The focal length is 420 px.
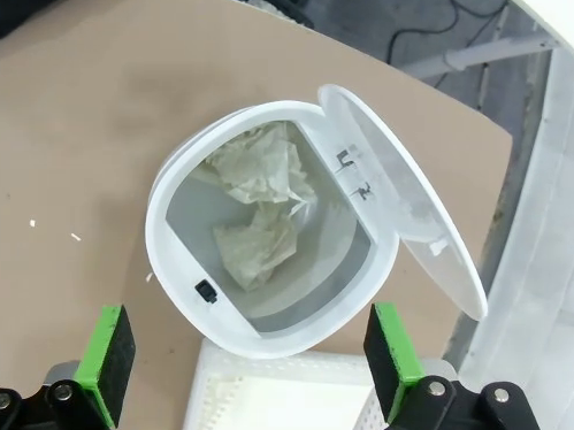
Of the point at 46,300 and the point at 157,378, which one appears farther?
the point at 157,378

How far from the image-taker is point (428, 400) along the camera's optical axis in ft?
0.297

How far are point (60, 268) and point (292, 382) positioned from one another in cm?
23.5

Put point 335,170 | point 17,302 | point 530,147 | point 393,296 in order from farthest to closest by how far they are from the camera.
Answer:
point 530,147 → point 393,296 → point 17,302 → point 335,170

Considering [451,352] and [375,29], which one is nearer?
[375,29]

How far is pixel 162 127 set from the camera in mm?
318

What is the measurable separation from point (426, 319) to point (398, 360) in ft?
1.147

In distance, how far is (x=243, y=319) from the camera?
22.6 cm

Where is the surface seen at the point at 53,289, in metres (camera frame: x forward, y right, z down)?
(0.311, -0.196, 0.062)

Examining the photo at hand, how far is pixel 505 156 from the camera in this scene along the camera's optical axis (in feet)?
1.407

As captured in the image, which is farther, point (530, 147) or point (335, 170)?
point (530, 147)

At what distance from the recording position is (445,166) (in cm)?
40.5

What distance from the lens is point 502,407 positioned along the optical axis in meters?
0.084

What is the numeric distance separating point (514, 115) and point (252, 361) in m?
1.599

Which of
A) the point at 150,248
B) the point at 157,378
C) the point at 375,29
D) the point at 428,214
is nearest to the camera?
the point at 428,214

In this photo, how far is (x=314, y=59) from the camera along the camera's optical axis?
344mm

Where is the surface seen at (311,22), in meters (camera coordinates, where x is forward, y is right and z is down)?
(1.202, 0.074, -0.594)

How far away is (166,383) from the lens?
1.162 ft

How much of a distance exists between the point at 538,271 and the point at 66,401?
1589 millimetres

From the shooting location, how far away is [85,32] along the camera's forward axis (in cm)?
28.5

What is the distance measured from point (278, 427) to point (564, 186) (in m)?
1.415

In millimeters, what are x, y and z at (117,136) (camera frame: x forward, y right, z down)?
(308, -133, -62)

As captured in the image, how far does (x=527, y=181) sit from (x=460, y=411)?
167.0 cm
